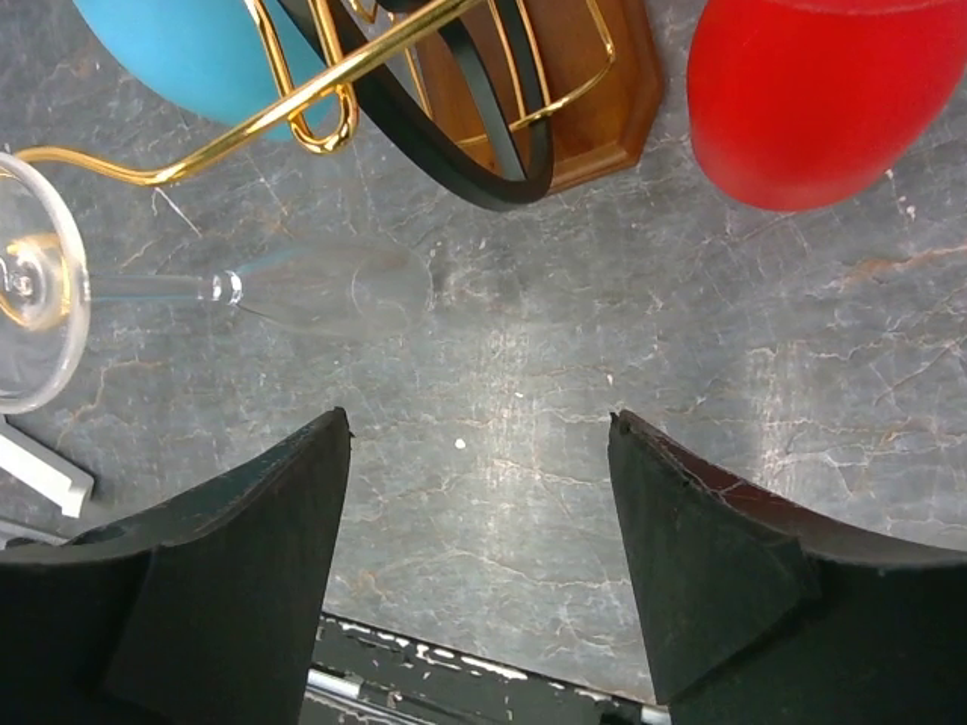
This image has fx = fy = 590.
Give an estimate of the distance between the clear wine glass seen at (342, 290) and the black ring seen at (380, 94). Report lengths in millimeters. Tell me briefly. About 282 millimetres, straight-line.
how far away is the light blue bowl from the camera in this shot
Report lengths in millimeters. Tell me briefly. 238 millimetres or so.
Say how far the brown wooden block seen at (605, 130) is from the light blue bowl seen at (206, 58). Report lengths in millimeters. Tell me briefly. Best guess: 204 millimetres.
